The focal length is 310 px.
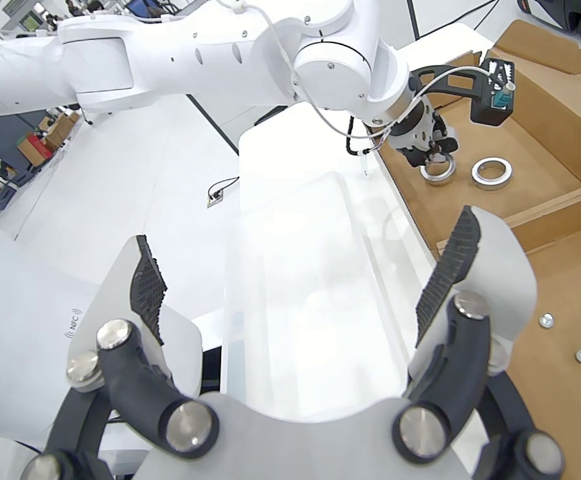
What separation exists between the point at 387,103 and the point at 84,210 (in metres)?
3.205

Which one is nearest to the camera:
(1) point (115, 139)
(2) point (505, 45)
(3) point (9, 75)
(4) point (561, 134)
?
(3) point (9, 75)

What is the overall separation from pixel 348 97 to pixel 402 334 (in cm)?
27.8

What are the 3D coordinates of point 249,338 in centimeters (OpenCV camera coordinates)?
(-6.7, 14.7, 48.0)

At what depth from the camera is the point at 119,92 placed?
32.4 cm

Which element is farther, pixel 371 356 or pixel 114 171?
pixel 114 171

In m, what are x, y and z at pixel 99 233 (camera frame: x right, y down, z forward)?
(-1.499, -0.054, 2.459)

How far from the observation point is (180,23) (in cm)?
28.6

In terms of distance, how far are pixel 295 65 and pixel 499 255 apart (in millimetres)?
258

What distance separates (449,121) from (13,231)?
174.61 inches

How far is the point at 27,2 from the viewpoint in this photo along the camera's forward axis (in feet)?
14.352

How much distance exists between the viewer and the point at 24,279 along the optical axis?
377 millimetres

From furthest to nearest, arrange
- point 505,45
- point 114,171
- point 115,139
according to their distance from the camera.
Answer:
point 115,139
point 114,171
point 505,45

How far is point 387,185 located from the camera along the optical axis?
49.2cm

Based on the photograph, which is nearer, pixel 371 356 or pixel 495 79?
pixel 495 79

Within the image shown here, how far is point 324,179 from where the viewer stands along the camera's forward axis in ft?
1.887

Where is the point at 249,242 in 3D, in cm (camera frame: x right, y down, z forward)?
(-8.5, 0.4, 59.1)

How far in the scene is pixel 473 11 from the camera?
1.699 meters

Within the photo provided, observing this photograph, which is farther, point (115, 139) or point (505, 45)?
point (115, 139)

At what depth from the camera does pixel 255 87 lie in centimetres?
29.8

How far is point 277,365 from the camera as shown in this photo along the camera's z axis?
1.422 feet

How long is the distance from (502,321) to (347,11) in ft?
0.898
